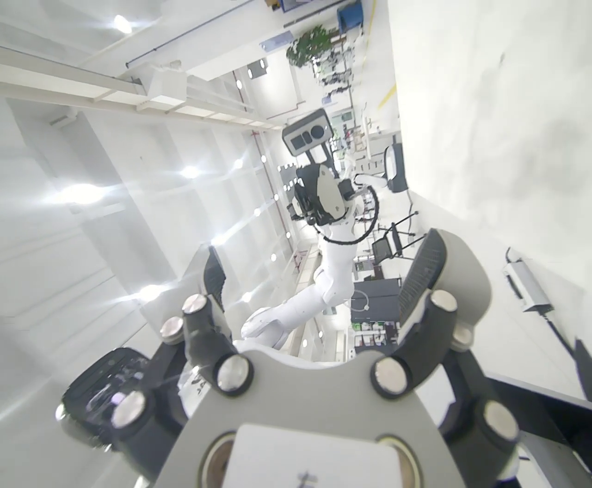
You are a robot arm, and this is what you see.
Question: Length of the straight line joining the spot at (503, 309) and the spot at (86, 124), in cm? Tell me briefly.
Answer: Around 609 centimetres.

Question: Out of the spot at (119, 136) and the spot at (503, 309), which one is the farther away? Tell me briefly.
Answer: The spot at (119, 136), I'd say.

Question: how far is it the spot at (277, 32) to the spot at (314, 45)
Measure in cm. Tell me briefly.
Answer: About 100 centimetres, straight-line.

Question: what is distance of the spot at (86, 124) to the camera
Measure in cm. Tell me briefly.
Answer: That's 353 centimetres.

Question: Checking: how far is the spot at (314, 45) from my camera right now, in cm? Tell me briefly.
Answer: Somewhere near 442 centimetres.

